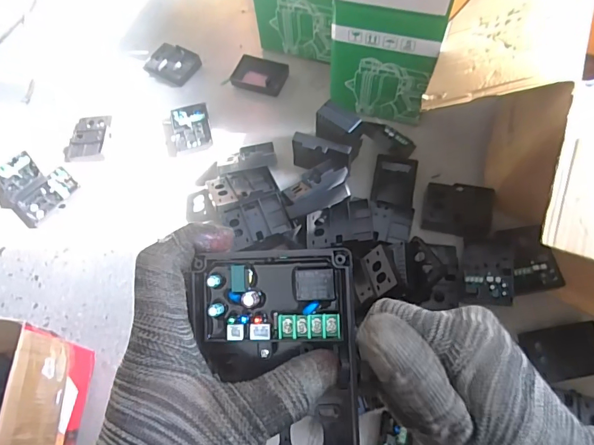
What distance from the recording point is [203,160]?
92.1 centimetres

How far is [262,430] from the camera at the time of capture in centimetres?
19.5

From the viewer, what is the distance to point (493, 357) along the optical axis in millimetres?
195

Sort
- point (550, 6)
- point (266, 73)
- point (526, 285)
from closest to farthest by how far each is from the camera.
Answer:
1. point (550, 6)
2. point (526, 285)
3. point (266, 73)

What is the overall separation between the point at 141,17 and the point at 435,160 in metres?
0.86

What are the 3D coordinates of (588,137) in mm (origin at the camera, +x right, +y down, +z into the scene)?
(354, -104, 510)

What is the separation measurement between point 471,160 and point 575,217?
433mm

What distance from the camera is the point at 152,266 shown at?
8.18 inches

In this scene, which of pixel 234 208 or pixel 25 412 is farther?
pixel 234 208

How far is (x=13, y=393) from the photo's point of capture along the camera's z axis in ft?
1.84

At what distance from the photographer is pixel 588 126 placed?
0.51m

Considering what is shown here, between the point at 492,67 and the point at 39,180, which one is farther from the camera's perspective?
the point at 39,180

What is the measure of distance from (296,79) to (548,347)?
76.5 cm

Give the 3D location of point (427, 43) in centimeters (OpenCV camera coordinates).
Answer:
(23.3, -31.8, 74.7)

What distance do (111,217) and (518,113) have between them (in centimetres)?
80.4

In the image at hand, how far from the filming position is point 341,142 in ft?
2.74

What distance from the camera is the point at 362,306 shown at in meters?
0.72

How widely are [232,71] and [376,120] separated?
14.35 inches

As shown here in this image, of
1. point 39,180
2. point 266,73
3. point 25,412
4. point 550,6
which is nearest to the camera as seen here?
point 25,412

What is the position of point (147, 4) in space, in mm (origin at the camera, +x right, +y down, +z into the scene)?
(-415, -605, 1164)

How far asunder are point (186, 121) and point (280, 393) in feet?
2.78

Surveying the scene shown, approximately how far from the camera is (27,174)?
0.89 meters

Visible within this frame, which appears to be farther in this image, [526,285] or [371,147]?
[371,147]
